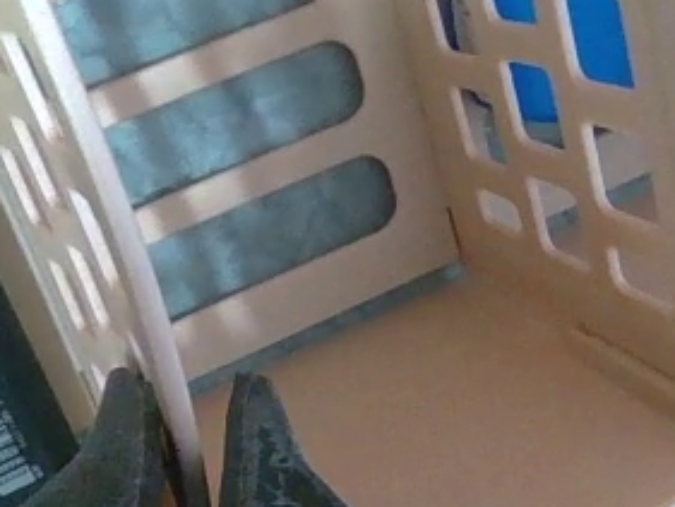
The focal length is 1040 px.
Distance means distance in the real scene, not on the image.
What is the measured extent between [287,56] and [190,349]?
6.5cm

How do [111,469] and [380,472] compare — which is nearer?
[111,469]

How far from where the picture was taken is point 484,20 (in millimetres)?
195

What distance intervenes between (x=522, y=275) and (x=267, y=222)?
5.4 centimetres

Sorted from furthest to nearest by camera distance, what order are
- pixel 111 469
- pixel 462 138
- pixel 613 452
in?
1. pixel 462 138
2. pixel 613 452
3. pixel 111 469

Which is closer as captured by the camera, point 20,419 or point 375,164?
point 20,419

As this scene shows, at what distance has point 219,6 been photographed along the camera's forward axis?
20.5 centimetres

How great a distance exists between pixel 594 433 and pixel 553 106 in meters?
0.061

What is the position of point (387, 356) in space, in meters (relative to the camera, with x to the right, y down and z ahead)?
(0.010, 0.022, 0.222)

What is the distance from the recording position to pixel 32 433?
0.200 metres

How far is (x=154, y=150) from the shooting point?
0.686 feet

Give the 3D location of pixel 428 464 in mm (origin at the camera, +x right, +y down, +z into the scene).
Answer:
(16, 39, 192)

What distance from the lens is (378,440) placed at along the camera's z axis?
20.1cm

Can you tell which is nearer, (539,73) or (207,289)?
(539,73)

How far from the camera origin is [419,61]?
217mm

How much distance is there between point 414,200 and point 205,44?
2.25 inches

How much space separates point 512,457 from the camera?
7.44 inches

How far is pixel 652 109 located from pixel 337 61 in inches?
3.02

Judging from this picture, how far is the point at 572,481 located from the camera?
18.1cm

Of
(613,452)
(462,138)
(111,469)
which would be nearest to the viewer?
(111,469)

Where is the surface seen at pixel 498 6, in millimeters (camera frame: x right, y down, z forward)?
(30, -47, 199)

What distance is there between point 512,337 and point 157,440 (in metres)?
0.120

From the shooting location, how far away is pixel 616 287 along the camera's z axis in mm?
190
